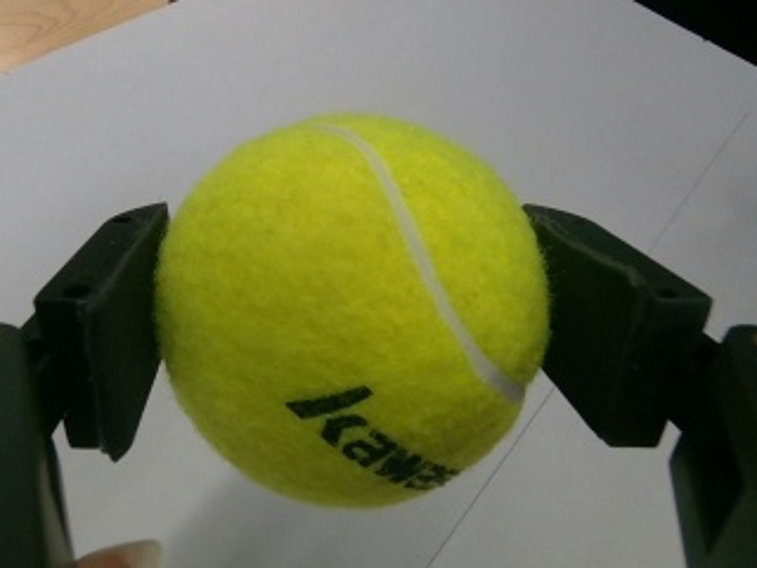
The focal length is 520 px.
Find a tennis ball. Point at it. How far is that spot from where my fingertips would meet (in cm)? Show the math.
Where the fingertips would meet: at (332, 261), depth ~ 10.8 cm
Tennis ball: at (353, 280), depth ~ 7.3 cm
Ahead = object depth - fingertip depth = 7.3 - 10.8 = -3.5 cm
Right of the fingertips ~ 0.1 cm
Down from the fingertips ~ 0.4 cm
Distance = sqrt(ahead**2 + right**2 + down**2) = sqrt((-3.5)**2 + 0.1**2 + 0.4**2) = 3.5 cm
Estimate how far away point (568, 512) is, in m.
0.187
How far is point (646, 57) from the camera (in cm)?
35.5
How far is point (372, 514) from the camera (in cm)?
17.8
